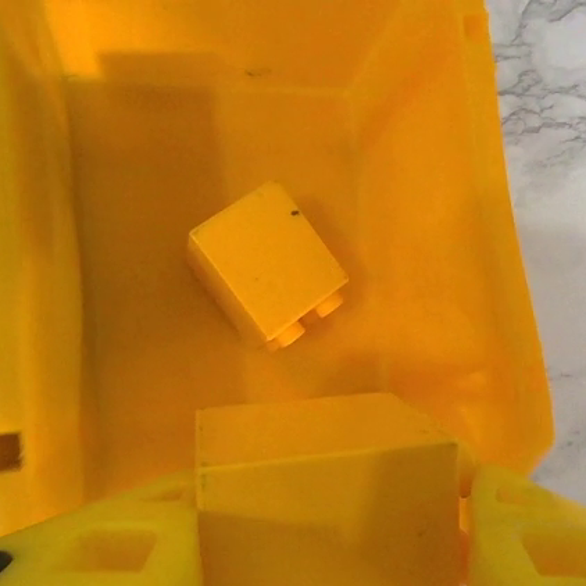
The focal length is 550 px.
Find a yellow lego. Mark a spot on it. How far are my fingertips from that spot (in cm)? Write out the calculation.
Where the fingertips would meet: at (336, 500), depth: about 9.5 cm
Yellow lego: at (257, 256), depth: about 15.9 cm
Forward = object depth - fingertip depth = 15.9 - 9.5 = 6.4 cm
Right of the fingertips: about -2.3 cm
Down from the fingertips: about -5.2 cm
Total distance = sqrt(forward^2 + right^2 + down^2) = sqrt(6.4^2 + (-2.3)^2 + (-5.2)^2) = 8.6 cm
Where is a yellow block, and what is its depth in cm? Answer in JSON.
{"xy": [328, 493], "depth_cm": 7.9}
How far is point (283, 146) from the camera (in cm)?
19.7
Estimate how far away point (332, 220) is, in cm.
19.9
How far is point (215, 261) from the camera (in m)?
0.156
